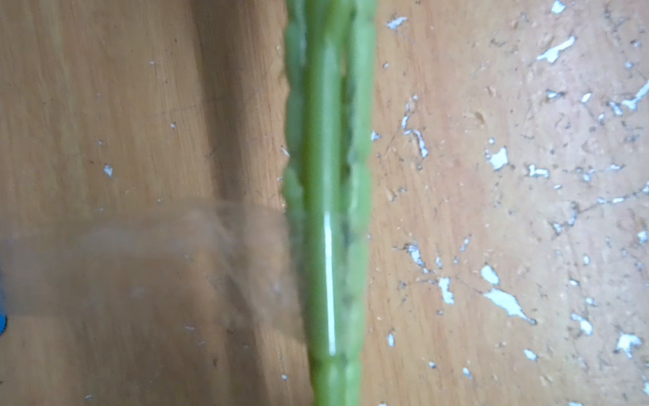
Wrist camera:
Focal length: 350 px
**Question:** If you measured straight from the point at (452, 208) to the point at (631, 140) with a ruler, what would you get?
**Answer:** 0.060 meters.

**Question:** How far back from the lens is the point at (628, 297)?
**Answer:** 0.111 meters.

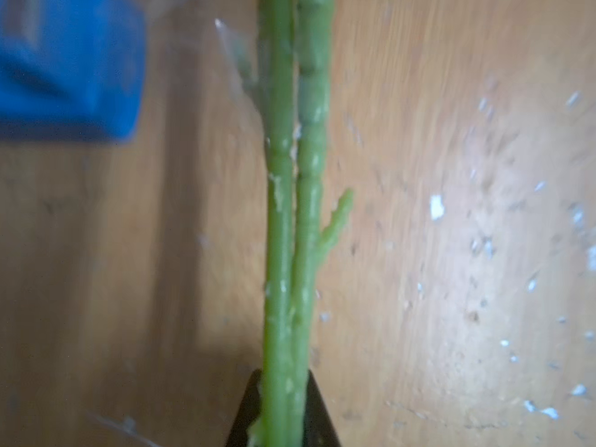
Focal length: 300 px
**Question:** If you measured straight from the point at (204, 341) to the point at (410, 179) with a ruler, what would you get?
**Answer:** 0.098 meters.

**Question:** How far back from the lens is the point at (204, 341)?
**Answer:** 0.116 meters.

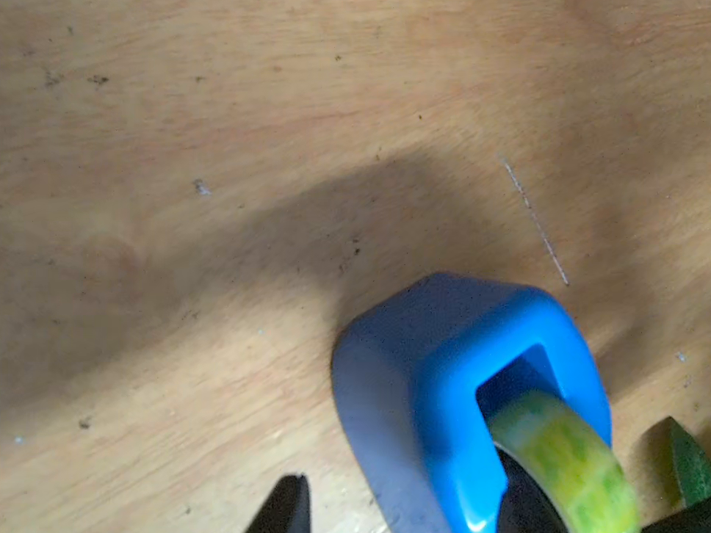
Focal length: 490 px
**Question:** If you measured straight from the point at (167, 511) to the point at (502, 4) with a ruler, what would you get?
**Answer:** 0.193 meters.

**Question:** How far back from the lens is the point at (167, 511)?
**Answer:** 0.136 meters.

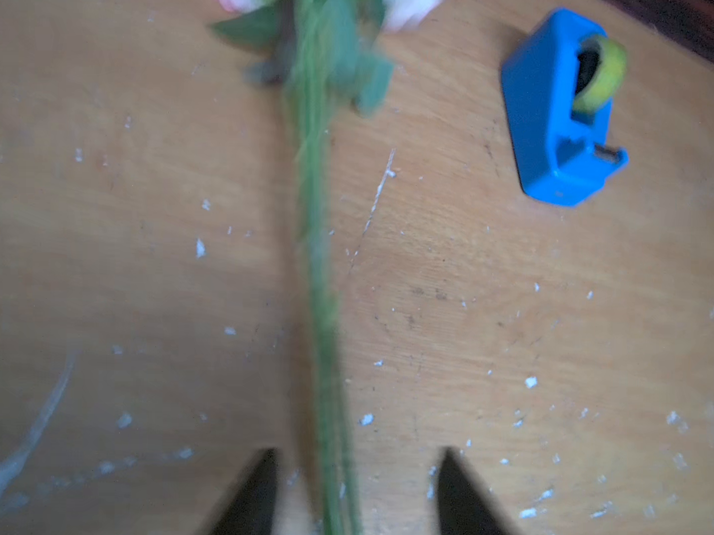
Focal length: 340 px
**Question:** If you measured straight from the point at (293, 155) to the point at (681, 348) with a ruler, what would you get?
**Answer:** 0.300 meters.

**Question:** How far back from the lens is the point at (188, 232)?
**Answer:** 0.155 meters.

